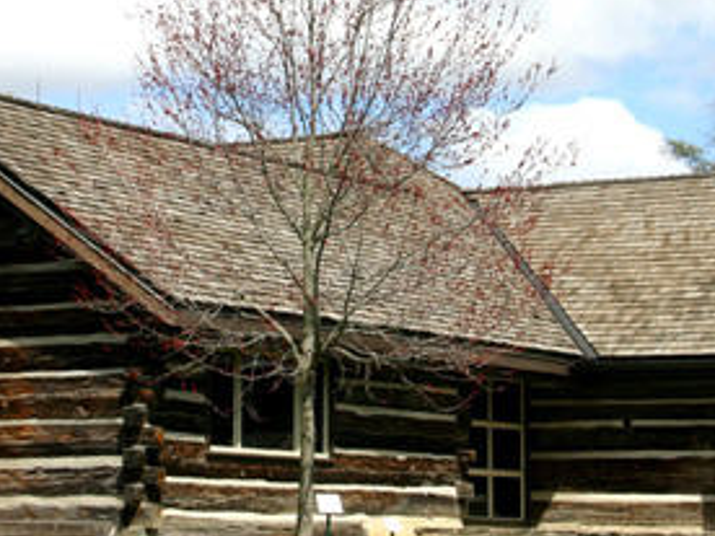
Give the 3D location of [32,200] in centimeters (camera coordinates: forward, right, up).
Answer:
(2152, -368, 76)

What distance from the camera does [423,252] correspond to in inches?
947

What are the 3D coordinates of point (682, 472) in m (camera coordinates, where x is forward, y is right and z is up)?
(27.49, 4.59, -2.89)

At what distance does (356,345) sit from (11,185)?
14.5ft

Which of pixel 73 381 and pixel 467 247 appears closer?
pixel 73 381

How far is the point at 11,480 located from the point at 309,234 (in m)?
4.45

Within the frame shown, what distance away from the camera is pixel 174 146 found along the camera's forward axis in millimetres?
25682

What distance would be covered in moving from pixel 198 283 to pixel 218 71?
2.57 metres

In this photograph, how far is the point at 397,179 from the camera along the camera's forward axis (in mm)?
21300

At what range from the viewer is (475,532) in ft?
89.2

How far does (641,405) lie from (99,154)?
898 cm

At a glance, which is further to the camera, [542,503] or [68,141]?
[542,503]

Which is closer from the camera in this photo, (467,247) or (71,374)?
(71,374)

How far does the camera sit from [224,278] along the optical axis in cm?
2234

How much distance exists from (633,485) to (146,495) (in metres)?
9.31

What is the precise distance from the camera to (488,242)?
2980 cm

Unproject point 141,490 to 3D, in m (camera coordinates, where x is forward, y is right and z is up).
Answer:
(20.94, -2.36, -2.43)

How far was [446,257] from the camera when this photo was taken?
85.4 feet

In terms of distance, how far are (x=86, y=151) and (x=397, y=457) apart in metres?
5.62

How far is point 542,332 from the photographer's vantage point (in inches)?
1088

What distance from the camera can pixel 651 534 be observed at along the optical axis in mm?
26651
